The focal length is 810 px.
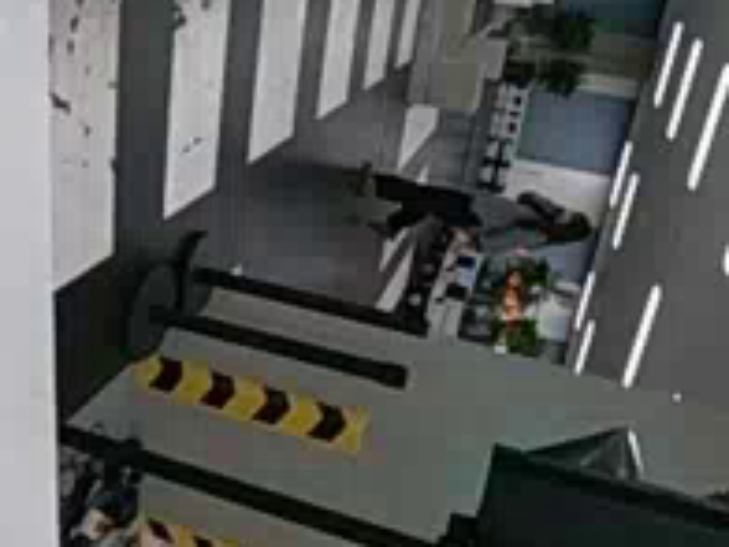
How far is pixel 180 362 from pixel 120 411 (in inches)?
9.98

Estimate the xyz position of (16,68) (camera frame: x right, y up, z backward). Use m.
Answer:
(-0.248, 0.146, -0.547)

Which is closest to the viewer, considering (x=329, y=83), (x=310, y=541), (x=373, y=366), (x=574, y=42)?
(x=373, y=366)

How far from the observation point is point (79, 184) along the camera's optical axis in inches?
81.22

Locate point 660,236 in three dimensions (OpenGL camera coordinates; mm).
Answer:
(3264, 423, -9358)

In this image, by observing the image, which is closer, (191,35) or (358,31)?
(191,35)

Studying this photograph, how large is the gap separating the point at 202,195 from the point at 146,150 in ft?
1.685

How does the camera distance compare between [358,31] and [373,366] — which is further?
[358,31]

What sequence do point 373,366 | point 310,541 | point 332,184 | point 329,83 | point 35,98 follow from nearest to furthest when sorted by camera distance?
point 35,98, point 373,366, point 310,541, point 329,83, point 332,184

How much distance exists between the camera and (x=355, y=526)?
1732 millimetres

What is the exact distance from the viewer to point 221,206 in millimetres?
3121

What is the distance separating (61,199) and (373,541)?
112.3 centimetres

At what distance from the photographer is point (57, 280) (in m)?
2.066

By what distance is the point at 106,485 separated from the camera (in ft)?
8.445

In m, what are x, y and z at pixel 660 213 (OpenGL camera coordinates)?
(3.391, 0.698, -9.713)

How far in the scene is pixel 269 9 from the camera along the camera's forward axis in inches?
122.37

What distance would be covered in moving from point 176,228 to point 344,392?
2.646ft

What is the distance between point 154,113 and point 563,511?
156.9 cm

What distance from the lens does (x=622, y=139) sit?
14778 millimetres

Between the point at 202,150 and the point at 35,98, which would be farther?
the point at 202,150

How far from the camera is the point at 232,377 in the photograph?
267.1cm

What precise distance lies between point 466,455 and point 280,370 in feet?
2.242

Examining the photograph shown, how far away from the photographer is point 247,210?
11.240 ft
